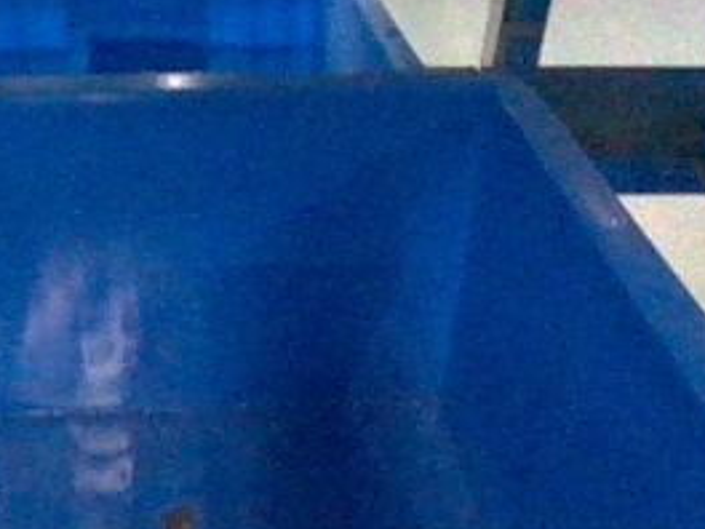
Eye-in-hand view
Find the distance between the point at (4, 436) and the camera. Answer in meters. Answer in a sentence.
I'd estimate 0.510 m.
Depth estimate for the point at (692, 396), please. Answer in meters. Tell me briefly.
About 0.289 m from the camera.
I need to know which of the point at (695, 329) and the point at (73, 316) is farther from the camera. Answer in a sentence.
The more distant is the point at (73, 316).
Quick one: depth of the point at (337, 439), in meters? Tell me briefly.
Somewhere near 0.521 m.
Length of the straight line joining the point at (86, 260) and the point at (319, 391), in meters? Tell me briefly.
Roughly 0.132 m in a straight line.
